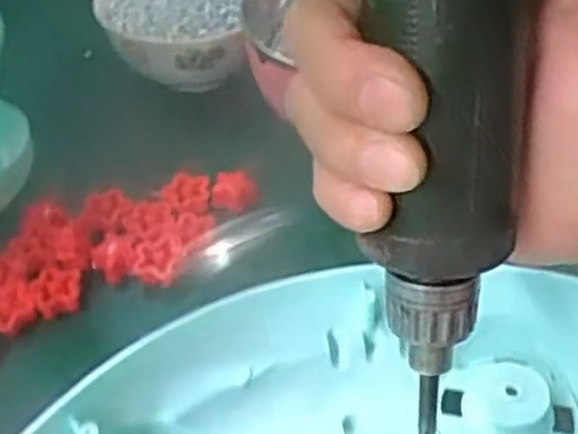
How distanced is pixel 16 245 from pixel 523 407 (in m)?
0.27

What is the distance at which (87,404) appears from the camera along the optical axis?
0.915ft

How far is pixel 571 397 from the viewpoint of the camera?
299mm

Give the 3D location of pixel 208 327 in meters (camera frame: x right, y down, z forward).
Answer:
(-0.029, 0.041, 0.298)

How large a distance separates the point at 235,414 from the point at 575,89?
17.4 centimetres

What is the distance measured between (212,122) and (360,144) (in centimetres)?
38.6

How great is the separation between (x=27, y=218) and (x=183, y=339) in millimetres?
179

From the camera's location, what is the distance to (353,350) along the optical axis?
0.32m

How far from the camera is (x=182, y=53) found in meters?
0.48

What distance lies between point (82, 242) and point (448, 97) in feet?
0.90

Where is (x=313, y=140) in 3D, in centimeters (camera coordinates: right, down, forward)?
(0.6, -1.9, 19.7)

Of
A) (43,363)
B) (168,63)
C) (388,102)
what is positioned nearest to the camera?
(388,102)

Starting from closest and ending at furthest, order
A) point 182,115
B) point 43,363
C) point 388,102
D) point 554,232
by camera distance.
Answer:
point 388,102 → point 554,232 → point 43,363 → point 182,115

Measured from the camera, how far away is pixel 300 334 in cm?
30.8

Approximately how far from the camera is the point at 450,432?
29.4 cm

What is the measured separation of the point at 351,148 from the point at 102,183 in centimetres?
42.4

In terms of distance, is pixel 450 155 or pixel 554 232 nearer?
pixel 450 155

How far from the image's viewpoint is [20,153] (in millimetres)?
381

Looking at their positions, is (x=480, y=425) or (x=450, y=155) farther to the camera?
(x=480, y=425)

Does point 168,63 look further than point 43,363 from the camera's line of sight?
Yes

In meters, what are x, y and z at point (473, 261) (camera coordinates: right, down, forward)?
(0.046, 0.011, 0.198)

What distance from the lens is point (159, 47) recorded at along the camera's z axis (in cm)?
47.6

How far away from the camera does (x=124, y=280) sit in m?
0.42
